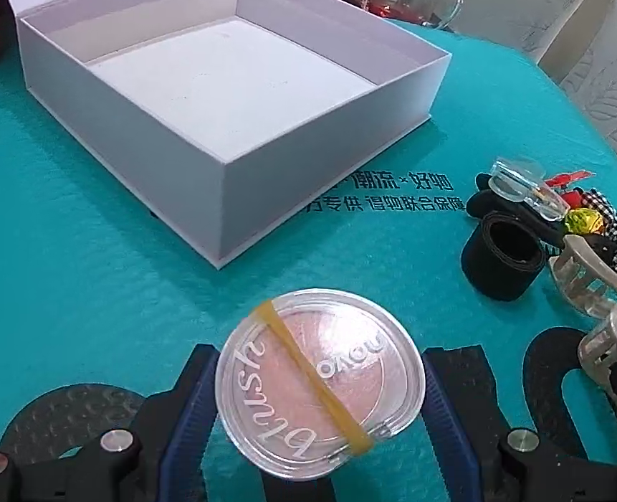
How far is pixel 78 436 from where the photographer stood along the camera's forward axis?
13.3 centimetres

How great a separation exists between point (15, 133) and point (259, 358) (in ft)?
0.77

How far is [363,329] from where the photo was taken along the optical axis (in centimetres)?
11.8

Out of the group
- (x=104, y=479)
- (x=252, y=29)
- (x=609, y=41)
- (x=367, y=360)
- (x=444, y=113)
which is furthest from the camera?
(x=609, y=41)

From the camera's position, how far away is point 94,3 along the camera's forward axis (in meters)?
0.26

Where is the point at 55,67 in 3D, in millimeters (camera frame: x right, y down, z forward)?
(-148, -105, 210)

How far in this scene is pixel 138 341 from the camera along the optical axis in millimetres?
164

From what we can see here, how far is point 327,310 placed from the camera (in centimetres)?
12.1

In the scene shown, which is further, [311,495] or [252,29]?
[252,29]

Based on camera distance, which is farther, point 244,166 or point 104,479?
point 244,166

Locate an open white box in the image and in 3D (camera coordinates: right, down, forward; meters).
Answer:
[231,100], at (-0.052, -0.102, 0.282)

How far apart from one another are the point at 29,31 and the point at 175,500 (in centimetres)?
27.8

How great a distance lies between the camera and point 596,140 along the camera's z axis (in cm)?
35.6

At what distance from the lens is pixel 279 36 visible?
364mm

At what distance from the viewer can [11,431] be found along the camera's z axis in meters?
0.13

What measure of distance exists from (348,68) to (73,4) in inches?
8.82

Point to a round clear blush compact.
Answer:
(321, 386)

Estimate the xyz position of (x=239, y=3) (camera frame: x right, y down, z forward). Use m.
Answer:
(-0.067, -0.236, 0.370)

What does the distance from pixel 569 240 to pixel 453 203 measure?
0.08 m
